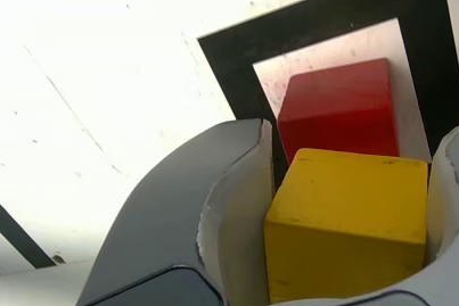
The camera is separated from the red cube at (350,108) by 0.153 m.
